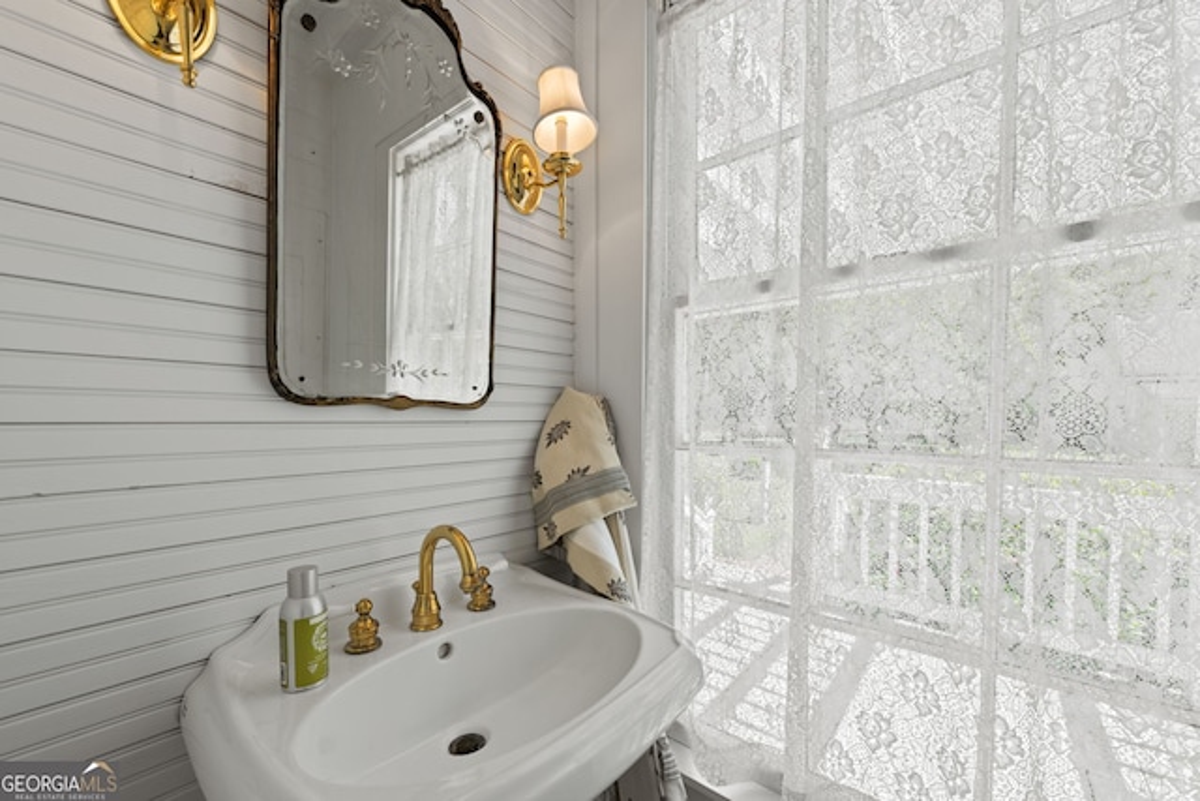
Prompt: dist the hanging hand towel located at [582, 490] to the green soap bottle located at [302, 633]?
1. 42.5 inches
2. 21.1 inches
3. 85.6 inches
Response: 2.

Prompt: I want to know how far the brass faucet located at [465, 584] is from the wall sconce located at [554, 141].
1. 31.7 inches
2. 18.3 inches
3. 10.6 inches
Response: 1.

Prompt: What's the range from the camera to the brass faucet located at [465, 584]?
1. 37.4 inches
2. 19.7 inches
Response: 1.

Prompt: Between the wall sconce located at [554, 141] and the green soap bottle located at [302, 633], which is at greater depth?
1. the green soap bottle
2. the wall sconce
Response: 2.

